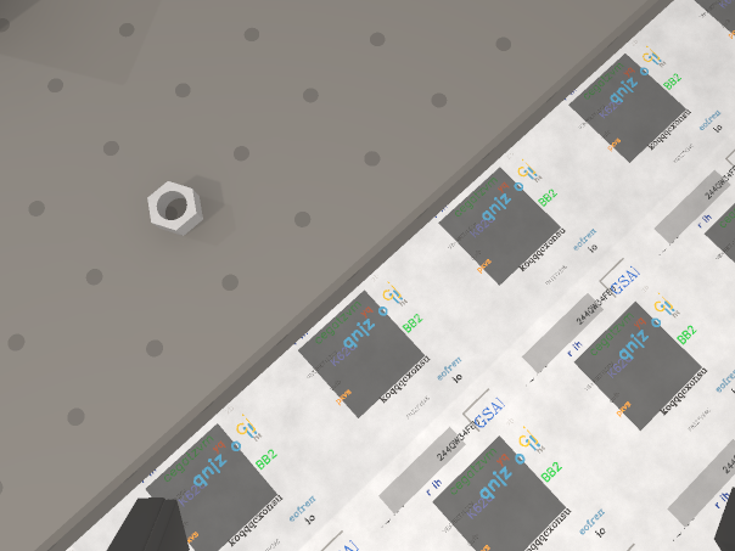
Prompt: For this image, determine the depth of the nut at [166, 198].
Response: The depth is 0.164 m.

Prompt: I wonder if the spot at pixel [578, 522] is further away from the camera than the spot at pixel [73, 344]. Answer yes or no.
Response: yes

Prompt: The spot at pixel [486, 200] nearer to the lens than the spot at pixel [214, 346]? Answer yes or no.
Response: no

Prompt: How long would a straight line from the nut at [166, 198] to the spot at pixel [533, 510] be?
Response: About 0.827 m apart.

Prompt: How far from the camera would you say the spot at pixel [624, 416] is?
Response: 0.861 m or so.

Prompt: Nearer to camera: the spot at pixel [128, 226], or the spot at pixel [533, 510]?
Response: The spot at pixel [128, 226] is closer.

